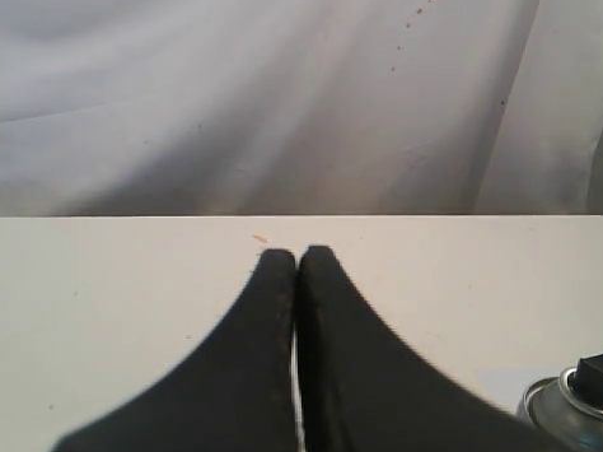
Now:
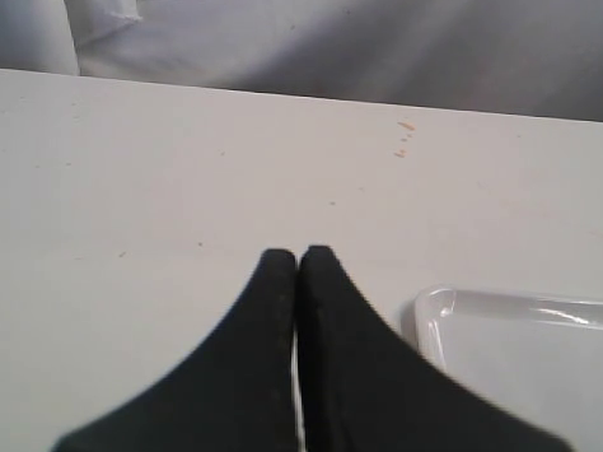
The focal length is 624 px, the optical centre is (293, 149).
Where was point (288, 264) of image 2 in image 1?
on the gripper
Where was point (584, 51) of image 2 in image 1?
[414, 147]
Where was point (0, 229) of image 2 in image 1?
out of view
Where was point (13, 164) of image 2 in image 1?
out of view
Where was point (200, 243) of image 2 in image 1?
[48, 403]
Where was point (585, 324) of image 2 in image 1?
hidden
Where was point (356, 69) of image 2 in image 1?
[212, 177]
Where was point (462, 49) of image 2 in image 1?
[308, 152]
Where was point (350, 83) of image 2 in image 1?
[207, 191]
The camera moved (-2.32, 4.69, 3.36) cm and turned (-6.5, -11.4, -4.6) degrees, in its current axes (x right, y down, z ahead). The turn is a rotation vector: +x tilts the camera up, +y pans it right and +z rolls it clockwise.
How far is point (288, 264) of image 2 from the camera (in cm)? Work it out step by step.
Same point in image 1: it moves with the camera, so can't triangulate
Depth ≈ 10.7 cm
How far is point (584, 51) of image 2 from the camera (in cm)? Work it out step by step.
Same point in image 1: (414, 147)
Lens distortion: small
Corrected for the turn = (414, 147) rotated by (6.5, 11.4, 4.6) degrees = (554, 89)
Disparity in y = 89 - 51 = 38 px
Pixels from centre = 89 - 149 = -60 px
Depth = (focal length · move down - pixels from centre · move ahead) / disparity = (624 · 4.69 - (-60) · 3.36) / 38 = (2926.56 - (-201.6)) / 38 = 3128.16 / 38 = 82.3 cm
